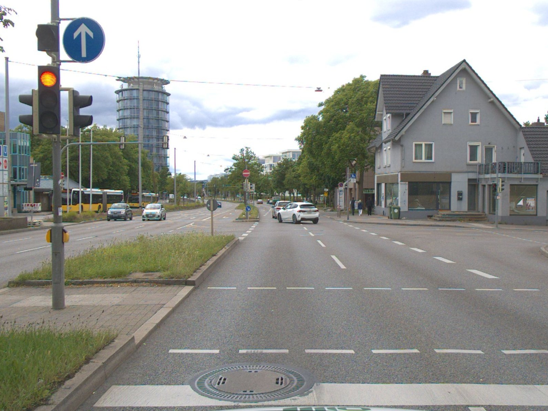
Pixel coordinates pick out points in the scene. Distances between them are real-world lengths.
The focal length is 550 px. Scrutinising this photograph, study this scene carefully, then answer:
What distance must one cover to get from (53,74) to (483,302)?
7.02 m

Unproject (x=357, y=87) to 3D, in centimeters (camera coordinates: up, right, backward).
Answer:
(1262, 938, -6163)

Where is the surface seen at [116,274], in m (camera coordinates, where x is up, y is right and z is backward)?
(-1.18, -2.84, -10.11)

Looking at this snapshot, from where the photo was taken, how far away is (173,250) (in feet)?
42.6

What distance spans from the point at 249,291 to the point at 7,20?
6523 millimetres

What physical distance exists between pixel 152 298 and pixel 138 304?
47 cm

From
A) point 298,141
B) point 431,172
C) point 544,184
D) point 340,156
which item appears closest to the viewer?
point 544,184

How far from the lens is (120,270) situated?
10131 mm

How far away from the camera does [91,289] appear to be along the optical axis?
9.42 m

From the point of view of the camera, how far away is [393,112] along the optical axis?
4586cm

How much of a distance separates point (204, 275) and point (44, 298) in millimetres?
3025

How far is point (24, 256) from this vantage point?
54.3ft

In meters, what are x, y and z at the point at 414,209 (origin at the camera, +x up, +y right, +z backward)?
(-0.33, 11.19, -43.56)

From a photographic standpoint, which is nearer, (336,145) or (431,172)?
(431,172)

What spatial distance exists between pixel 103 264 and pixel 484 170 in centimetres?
3723

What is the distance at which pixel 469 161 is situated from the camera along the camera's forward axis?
43.5 metres

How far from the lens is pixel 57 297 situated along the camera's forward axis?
7650 mm

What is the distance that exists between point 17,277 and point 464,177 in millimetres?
38121

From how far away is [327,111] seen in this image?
6148 cm

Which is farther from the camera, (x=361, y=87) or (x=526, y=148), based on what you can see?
(x=361, y=87)

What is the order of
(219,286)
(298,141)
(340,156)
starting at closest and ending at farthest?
(219,286)
(340,156)
(298,141)

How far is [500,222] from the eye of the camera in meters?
39.3

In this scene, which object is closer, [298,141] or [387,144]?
[387,144]
